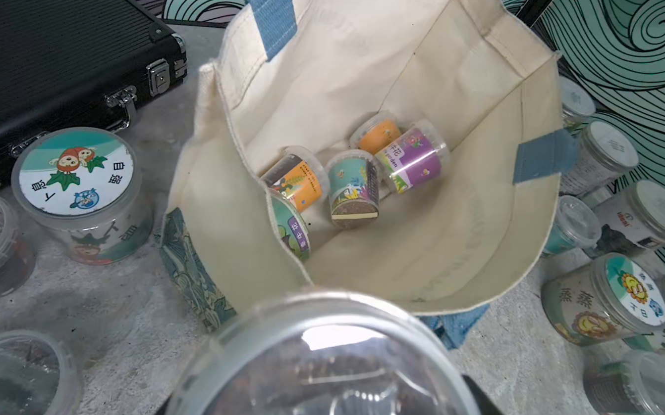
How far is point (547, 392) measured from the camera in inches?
15.12

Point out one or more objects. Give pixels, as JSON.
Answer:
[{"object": "clear-lidded seed jar", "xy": [326, 388]}]

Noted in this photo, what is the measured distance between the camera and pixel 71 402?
0.226m

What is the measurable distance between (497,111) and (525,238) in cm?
14.6

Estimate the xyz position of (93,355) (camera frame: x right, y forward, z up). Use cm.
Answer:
(-19.4, 26.7, -11.2)

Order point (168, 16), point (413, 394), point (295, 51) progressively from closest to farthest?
1. point (413, 394)
2. point (295, 51)
3. point (168, 16)

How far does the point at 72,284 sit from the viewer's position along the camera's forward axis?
0.284 m

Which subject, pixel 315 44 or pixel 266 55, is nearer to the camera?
pixel 266 55

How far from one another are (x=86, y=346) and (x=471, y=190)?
14.30 inches

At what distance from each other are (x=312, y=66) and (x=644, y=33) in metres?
0.653

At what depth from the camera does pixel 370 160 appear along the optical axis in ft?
1.267

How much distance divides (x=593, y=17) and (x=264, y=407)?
2.896 ft

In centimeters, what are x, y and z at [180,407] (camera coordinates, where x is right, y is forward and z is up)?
(-2.9, 6.4, -3.6)

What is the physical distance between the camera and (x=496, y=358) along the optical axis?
0.384 meters

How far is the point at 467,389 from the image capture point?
0.072 meters

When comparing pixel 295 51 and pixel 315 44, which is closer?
pixel 295 51

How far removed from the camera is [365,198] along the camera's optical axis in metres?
0.356

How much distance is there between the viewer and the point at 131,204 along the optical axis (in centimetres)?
26.3
